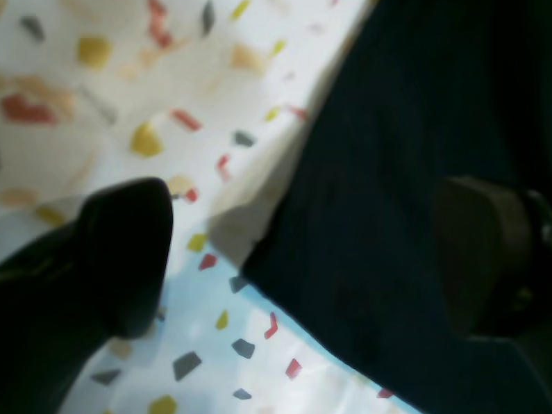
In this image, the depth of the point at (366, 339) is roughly 183 mm.
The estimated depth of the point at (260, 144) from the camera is 177 mm.
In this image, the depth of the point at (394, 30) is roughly 181 mm.
